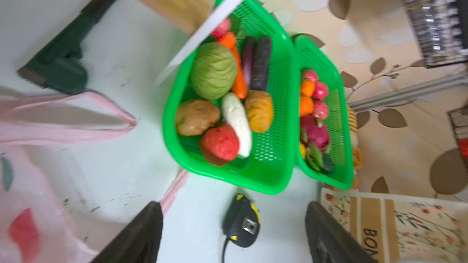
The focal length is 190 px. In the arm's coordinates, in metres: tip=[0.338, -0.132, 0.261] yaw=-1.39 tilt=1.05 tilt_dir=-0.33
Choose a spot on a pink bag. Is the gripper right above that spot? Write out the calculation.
Pink bag: pixel (19, 238)
Where the gripper would land: (120, 199)
Offset right in the image ≈ -0.090 m
Offset up in the image ≈ -0.032 m
Image right, in the arm's axes = (cos(yaw), sin(yaw)) = (cos(-1.39), sin(-1.39)) = (0.180, -0.984)
Image up, in the arm's axes = (-sin(yaw), cos(yaw)) = (0.984, 0.180)
Move = offset right × image right + offset up × image up = -0.090 × (0.180, -0.984) + (-0.032) × (0.984, 0.180) = (-0.048, 0.083) m
Goal = tip + move = (0.338, -0.132) + (-0.048, 0.083) = (0.290, -0.049) m
Distance to move = √((-0.048)² + 0.083²) = 0.096 m
Lined up (within 0.02 m)? 0.096 ≥ 0.02, so no
